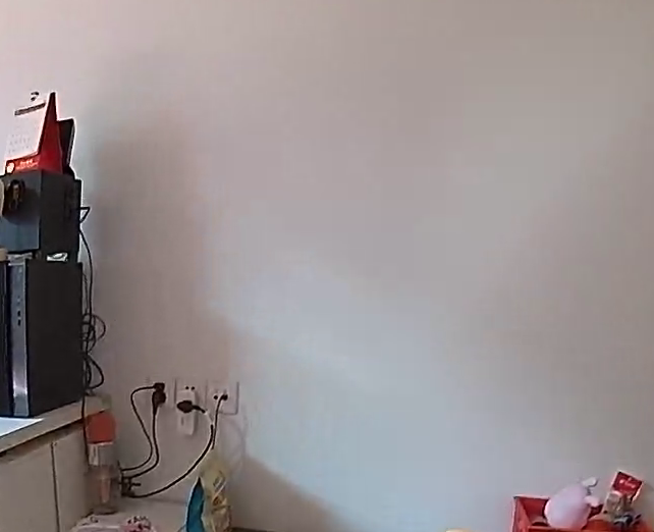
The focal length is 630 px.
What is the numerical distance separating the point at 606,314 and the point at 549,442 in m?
0.358

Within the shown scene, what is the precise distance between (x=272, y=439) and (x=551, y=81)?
47.28 inches

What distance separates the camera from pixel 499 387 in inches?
58.91

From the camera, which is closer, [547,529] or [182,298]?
[547,529]

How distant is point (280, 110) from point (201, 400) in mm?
788

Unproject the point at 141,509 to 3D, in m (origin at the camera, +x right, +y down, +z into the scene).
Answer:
(-0.481, 0.612, 1.478)

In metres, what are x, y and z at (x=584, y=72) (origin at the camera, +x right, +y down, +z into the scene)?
(0.676, -0.557, 1.541)

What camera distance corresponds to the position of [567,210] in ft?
4.972

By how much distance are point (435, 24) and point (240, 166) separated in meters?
0.647

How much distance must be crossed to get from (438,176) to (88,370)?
105.8cm

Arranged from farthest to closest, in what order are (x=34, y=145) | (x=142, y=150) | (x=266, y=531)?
(x=142, y=150), (x=266, y=531), (x=34, y=145)

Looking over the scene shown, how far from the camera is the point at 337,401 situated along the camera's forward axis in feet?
5.050

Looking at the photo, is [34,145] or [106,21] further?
[106,21]

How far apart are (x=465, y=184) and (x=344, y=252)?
0.348 m

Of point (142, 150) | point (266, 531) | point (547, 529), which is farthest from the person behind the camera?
point (142, 150)

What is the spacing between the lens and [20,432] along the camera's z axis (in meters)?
1.198

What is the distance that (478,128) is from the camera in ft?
5.115

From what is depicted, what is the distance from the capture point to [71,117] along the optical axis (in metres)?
1.701

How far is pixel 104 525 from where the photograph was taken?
1321mm

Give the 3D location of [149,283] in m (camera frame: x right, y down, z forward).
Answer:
(-0.465, 0.036, 1.622)

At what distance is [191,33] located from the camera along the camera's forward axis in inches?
65.96

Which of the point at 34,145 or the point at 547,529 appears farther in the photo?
the point at 34,145

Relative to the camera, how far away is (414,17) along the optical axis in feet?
5.265
